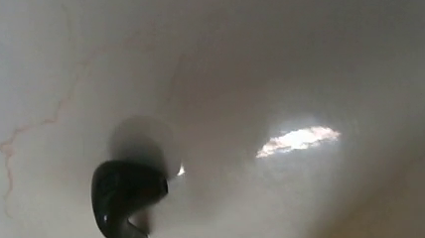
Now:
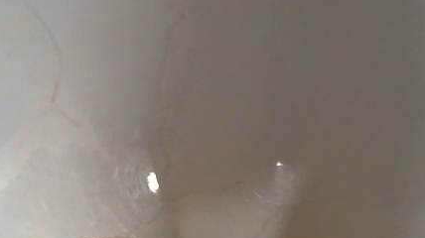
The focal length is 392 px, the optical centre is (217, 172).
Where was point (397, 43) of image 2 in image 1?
out of view
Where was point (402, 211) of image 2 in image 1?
[298, 47]
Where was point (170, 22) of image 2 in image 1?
out of view
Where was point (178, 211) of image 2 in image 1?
[91, 79]
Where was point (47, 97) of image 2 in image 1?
out of view
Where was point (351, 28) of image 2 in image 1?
out of view
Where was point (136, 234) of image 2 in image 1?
[62, 114]
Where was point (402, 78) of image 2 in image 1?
out of view
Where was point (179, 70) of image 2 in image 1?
out of view
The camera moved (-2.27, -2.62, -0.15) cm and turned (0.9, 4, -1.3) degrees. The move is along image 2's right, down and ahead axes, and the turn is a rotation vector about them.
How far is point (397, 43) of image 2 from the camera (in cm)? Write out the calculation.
In image 1: out of view, so can't triangulate
Depth by eye: about 5.1 cm
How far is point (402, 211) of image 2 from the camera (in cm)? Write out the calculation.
In image 1: (298, 47)
Lens distortion: small
With the camera's turn undone = (298, 47) rotated by (-0.9, -4, 1.3) degrees = (272, 57)
Disparity in y = 57 - 211 = -154 px
Pixels from centre = 57 - 172 = -115 px
Depth = (focal length * move down - pixels from centre * move ahead) / disparity = (392 * (-2.62) - (-115) * (-0.15)) / (-154) = (-1027.04 - 17.25) / (-154) = -1044.29 / (-154) = 6.8 cm
